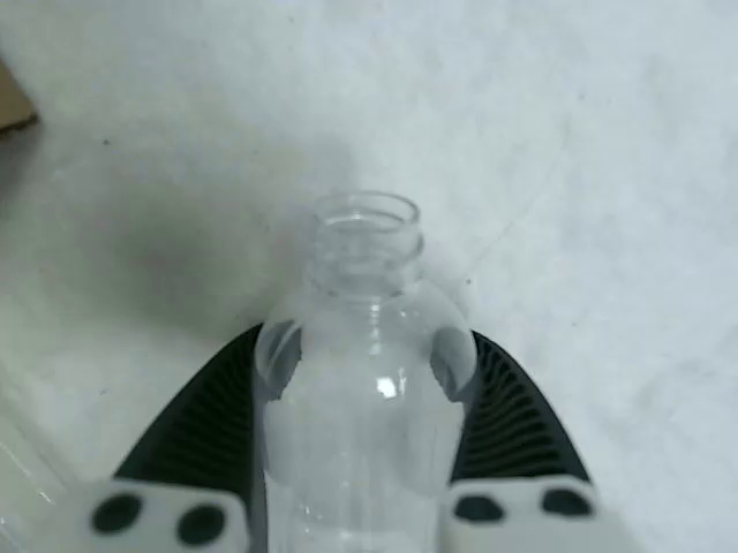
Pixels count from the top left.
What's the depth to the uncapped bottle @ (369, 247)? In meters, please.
Looks like 0.118 m.
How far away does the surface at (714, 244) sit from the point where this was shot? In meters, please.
It's about 0.124 m away.
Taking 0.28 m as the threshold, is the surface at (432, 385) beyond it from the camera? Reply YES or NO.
NO
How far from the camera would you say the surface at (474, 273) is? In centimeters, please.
I'd estimate 12.9 cm.
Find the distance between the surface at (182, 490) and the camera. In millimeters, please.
I'd estimate 79 mm.
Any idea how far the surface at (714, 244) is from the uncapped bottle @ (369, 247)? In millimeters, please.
Just about 82 mm.
